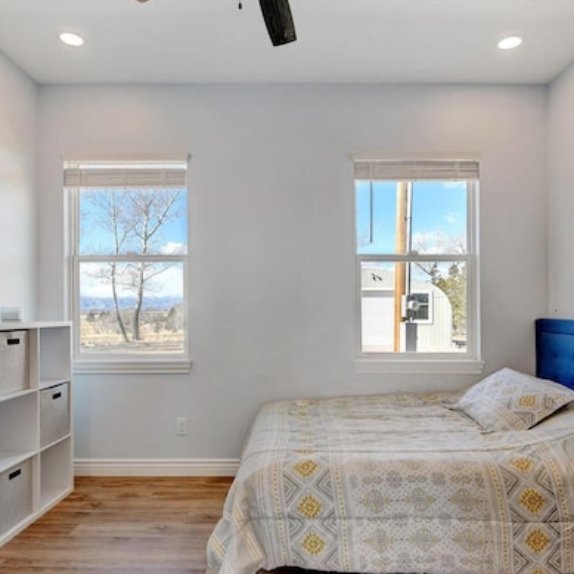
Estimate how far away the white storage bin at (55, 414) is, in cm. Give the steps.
Edges: (54, 386), (54, 441)
True size ≈ 33.7 cm
Apparent size = 441 − 386 = 55 px
Focal length ≈ 450 px
Distance from the camera = focal length × true size / apparent size = 450 × 33.7 / 55 = 275.7 cm
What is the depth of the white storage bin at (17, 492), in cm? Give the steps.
Edges: (30, 459), (0, 533)
True size ≈ 42.3 cm
Apparent size = √((30 − 0)² + (533 − 459)²) = 80 px
Distance from the camera = focal length × true size / apparent size = 450 × 42.3 / 80 = 237.9 cm
